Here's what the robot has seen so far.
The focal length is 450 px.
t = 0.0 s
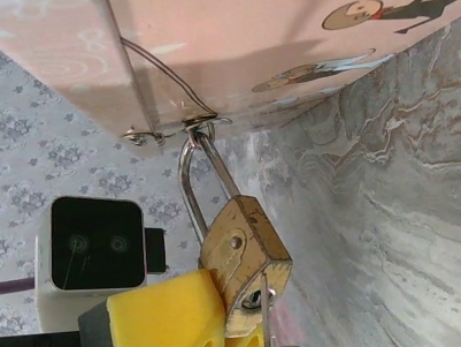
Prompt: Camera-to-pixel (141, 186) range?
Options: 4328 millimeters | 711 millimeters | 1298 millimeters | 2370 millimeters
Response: 711 millimeters

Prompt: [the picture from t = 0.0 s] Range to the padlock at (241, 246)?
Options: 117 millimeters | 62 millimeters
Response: 117 millimeters

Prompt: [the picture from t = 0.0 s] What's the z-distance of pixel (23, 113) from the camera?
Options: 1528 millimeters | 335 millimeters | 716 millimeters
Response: 716 millimeters

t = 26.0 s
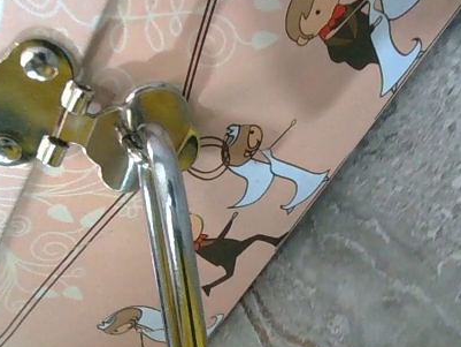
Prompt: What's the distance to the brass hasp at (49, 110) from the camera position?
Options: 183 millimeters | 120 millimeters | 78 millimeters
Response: 78 millimeters

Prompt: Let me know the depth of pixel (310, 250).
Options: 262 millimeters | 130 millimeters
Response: 130 millimeters

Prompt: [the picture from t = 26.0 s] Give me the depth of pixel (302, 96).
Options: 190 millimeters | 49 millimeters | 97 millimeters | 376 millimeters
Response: 97 millimeters

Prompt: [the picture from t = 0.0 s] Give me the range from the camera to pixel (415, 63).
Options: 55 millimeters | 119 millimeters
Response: 119 millimeters

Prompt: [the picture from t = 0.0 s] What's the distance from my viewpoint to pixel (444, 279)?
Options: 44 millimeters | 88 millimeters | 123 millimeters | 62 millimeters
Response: 123 millimeters

